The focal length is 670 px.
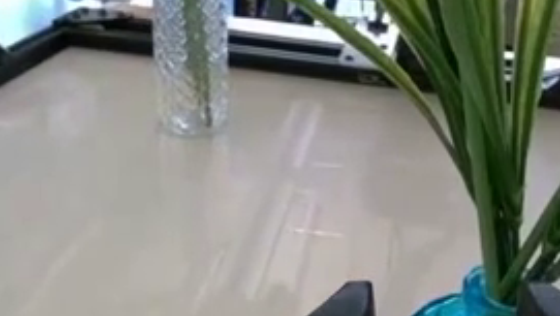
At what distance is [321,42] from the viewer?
0.753 m

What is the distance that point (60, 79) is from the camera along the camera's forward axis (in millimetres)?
651

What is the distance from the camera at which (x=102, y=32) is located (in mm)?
737

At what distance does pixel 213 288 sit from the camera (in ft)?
1.255

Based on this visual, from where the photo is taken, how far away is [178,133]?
21.96 inches

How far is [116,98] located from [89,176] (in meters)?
0.146

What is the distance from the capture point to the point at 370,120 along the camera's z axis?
60.8 centimetres

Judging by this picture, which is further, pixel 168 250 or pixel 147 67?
pixel 147 67

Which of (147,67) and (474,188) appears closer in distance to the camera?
(474,188)

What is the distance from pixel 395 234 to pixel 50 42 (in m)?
0.436

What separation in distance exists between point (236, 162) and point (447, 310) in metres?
0.315

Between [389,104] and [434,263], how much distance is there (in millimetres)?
263

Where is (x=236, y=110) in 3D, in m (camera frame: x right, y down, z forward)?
(-0.036, -0.041, 0.611)

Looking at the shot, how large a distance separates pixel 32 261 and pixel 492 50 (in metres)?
0.310

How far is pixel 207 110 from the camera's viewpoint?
0.557 m

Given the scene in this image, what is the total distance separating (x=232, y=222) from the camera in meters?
0.446

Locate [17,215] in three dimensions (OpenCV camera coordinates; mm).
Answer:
(-160, 37, 443)

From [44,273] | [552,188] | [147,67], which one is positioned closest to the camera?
[44,273]

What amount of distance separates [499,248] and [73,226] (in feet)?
0.999

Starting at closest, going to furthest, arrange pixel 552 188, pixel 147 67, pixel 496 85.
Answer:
1. pixel 496 85
2. pixel 552 188
3. pixel 147 67

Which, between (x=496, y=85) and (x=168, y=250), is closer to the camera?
(x=496, y=85)

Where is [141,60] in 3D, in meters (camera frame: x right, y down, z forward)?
(-0.135, -0.096, 0.710)

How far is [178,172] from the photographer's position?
0.502 m
